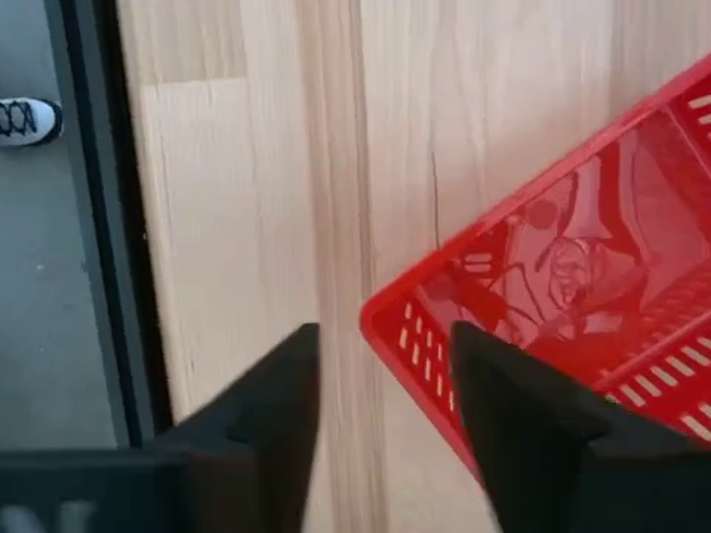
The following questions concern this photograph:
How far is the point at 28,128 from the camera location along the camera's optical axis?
92.9 centimetres

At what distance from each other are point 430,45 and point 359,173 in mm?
56

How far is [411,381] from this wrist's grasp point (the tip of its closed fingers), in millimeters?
29

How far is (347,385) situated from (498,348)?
0.425 feet

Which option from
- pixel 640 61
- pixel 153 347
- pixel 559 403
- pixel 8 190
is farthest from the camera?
pixel 8 190

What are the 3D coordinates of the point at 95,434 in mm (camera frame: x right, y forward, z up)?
(-616, 1109, -398)

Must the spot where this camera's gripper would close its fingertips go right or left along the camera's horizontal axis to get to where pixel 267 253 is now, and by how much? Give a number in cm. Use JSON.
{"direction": "left", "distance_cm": 4.5}

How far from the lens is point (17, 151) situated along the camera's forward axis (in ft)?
3.252

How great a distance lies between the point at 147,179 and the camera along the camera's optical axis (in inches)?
7.87

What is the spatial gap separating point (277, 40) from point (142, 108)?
2.45 inches

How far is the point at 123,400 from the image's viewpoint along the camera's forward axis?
0.713 ft

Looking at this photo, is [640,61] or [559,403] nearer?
[559,403]

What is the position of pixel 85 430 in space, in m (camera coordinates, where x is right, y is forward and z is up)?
(-0.640, 1.107, -0.387)

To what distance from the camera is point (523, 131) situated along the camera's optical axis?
190 millimetres

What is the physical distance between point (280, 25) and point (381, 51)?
0.133 feet

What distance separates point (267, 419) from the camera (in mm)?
63

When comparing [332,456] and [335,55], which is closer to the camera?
[335,55]

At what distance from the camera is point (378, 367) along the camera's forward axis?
0.210 metres

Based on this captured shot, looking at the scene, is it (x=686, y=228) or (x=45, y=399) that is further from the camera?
(x=45, y=399)

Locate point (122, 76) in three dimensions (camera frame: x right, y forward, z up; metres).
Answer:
(-0.096, 0.194, 0.078)

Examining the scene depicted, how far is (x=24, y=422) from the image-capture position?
3.625ft

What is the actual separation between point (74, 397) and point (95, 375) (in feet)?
0.262

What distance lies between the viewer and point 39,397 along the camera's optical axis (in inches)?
43.00

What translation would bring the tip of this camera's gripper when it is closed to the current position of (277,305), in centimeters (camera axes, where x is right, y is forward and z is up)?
(-4.1, 9.8, 0.2)

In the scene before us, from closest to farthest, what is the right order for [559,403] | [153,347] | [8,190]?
[559,403], [153,347], [8,190]

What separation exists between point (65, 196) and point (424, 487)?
1052 millimetres

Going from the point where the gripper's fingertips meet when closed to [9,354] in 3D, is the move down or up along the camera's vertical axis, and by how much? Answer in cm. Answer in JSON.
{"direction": "down", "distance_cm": 18.5}
